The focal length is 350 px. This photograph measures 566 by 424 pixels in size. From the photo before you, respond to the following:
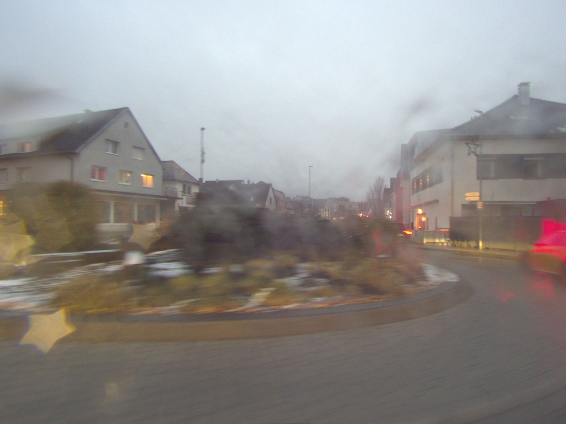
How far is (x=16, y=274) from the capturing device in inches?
244

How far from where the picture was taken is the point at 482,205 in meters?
24.0

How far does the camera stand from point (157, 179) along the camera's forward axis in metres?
41.4

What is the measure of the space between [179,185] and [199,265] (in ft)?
137

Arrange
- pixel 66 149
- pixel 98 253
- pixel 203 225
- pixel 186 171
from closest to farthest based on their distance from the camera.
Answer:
pixel 203 225 < pixel 98 253 < pixel 66 149 < pixel 186 171

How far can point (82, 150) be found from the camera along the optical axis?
3315 cm

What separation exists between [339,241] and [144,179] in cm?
3662

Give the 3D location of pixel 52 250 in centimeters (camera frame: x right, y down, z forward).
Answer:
(-451, 73, 700)

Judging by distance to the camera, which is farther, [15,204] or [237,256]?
[15,204]

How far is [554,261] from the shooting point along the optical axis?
928 centimetres

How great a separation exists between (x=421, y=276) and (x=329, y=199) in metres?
62.6

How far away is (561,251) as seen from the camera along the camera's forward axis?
8.97 metres

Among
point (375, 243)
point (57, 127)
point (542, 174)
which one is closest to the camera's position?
point (375, 243)

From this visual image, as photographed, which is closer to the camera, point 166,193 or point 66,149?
point 66,149

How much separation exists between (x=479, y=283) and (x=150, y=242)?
7.74 m

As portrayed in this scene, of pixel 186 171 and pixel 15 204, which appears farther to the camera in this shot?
pixel 186 171

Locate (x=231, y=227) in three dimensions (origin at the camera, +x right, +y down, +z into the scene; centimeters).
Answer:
(-76, 23, 520)

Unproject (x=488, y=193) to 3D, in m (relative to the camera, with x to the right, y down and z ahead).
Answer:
(14.49, -1.27, 24.03)

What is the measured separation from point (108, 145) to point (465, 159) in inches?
1292

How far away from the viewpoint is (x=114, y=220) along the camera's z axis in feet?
119

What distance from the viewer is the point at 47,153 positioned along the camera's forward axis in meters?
34.4

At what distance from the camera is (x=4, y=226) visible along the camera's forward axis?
8014mm

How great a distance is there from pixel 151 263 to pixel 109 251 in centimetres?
151
